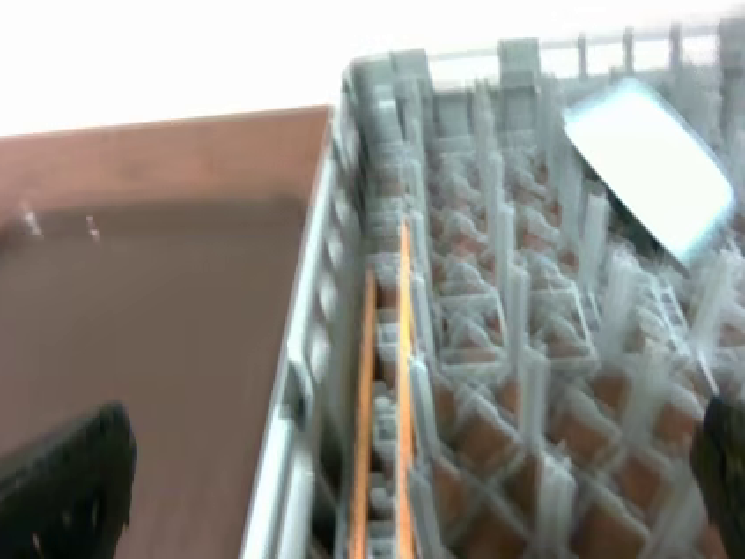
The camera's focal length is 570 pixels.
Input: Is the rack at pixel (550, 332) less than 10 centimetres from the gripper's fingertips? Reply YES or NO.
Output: NO
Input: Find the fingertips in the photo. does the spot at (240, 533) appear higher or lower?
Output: lower
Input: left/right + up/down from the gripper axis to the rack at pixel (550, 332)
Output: 8.9 centimetres right and 12.9 centimetres down
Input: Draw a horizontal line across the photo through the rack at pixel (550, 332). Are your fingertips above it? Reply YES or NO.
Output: NO
